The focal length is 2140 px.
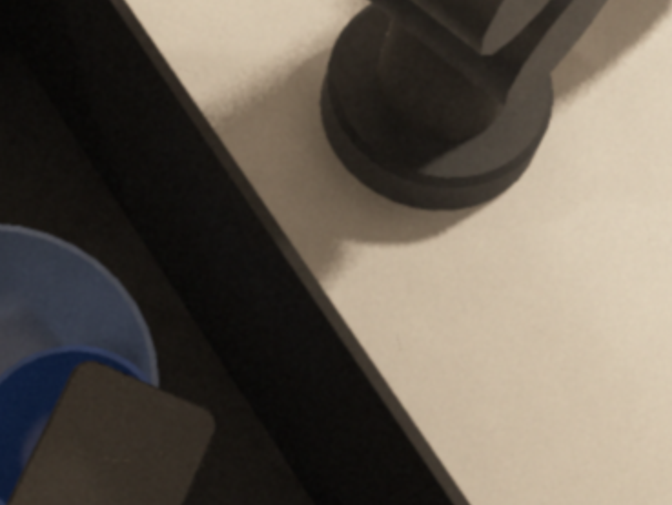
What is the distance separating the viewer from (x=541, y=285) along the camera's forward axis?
112.0 centimetres

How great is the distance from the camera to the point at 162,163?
1003mm

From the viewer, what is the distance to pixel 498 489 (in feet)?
3.51

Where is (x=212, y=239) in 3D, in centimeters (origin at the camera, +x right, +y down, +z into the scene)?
(-5.7, -0.6, 99.3)

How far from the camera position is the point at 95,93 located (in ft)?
3.43

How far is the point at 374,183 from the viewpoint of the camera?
3.665 ft

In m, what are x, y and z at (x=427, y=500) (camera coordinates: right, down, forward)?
(0.038, 0.104, 0.907)

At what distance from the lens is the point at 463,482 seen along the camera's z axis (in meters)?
1.07

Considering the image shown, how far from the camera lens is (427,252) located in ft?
3.67

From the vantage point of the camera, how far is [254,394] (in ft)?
3.44

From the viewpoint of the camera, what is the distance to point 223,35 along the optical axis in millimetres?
1156
